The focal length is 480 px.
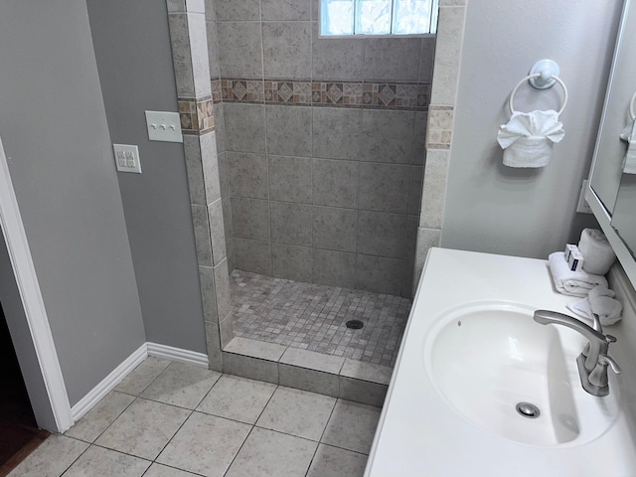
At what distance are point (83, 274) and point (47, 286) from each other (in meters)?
0.19

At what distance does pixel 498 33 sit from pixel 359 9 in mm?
1154

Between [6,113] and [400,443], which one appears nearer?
[400,443]

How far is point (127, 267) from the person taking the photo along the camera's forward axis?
2.28 m

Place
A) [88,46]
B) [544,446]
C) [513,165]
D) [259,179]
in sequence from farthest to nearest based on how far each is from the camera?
[259,179]
[88,46]
[513,165]
[544,446]

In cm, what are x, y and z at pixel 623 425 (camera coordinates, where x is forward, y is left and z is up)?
(99, -63, -39)

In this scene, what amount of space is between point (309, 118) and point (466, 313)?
5.43 feet

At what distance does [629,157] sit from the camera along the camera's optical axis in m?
1.27

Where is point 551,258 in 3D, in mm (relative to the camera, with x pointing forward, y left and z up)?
(1605, -787, -69)

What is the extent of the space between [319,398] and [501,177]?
1259 millimetres

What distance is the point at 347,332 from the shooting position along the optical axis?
252 centimetres

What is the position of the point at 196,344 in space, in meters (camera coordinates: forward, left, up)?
(2.38, 0.61, -0.53)

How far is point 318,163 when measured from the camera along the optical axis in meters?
2.79

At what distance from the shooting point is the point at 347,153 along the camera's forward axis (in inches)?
107

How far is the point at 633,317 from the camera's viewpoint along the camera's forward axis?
122 centimetres

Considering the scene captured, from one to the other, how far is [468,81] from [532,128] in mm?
262

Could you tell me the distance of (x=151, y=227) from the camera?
7.15 feet

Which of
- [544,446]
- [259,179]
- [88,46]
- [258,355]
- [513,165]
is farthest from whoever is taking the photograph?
[259,179]

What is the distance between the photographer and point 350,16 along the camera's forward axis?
2.50 metres

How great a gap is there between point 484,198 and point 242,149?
1.62 meters

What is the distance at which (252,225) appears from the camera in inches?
122

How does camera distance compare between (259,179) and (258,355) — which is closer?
(258,355)

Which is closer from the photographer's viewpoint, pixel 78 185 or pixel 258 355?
pixel 78 185
